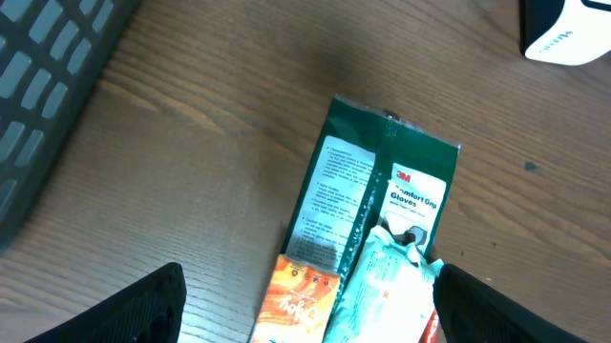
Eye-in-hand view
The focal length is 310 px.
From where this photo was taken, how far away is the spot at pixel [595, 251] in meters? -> 0.331 metres
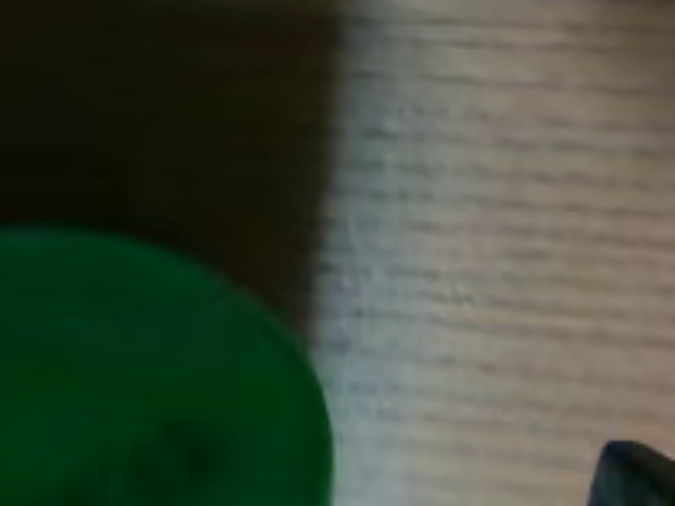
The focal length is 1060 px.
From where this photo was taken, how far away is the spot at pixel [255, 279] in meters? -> 0.135 metres
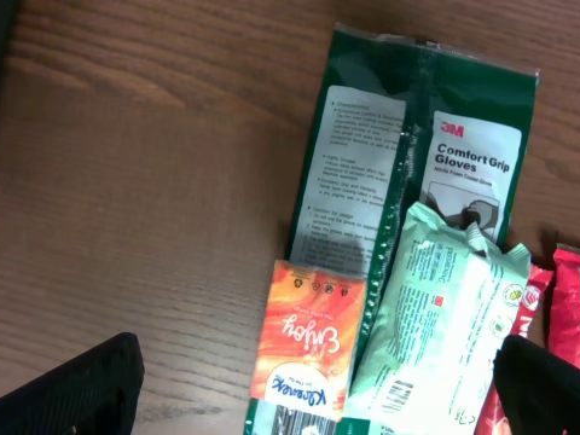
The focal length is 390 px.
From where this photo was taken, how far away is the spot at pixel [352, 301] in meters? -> 0.198 metres
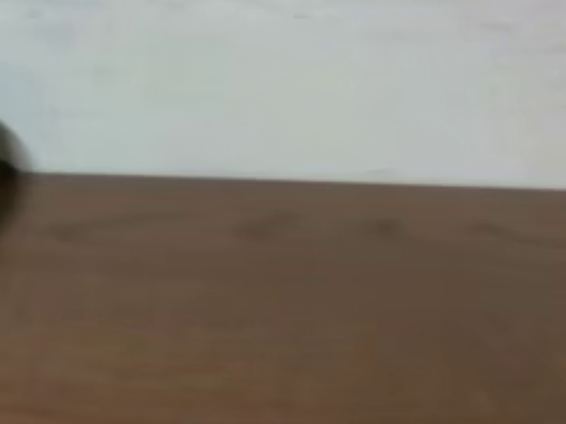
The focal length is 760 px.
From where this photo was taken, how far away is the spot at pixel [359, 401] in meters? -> 0.379 metres
